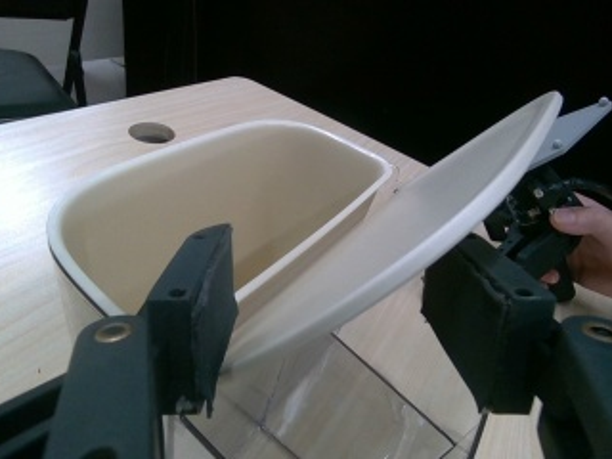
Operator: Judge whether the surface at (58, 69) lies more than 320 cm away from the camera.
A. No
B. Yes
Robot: A
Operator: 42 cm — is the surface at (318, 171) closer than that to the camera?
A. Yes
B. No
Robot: A
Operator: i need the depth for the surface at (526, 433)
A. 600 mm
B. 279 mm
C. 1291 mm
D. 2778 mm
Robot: B
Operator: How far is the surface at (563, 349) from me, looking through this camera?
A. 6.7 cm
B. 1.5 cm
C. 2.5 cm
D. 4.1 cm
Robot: A
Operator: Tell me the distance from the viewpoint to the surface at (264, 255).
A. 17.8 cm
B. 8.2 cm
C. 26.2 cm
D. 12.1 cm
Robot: C
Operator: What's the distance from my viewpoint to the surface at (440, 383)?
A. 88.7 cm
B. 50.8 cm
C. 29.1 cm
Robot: C
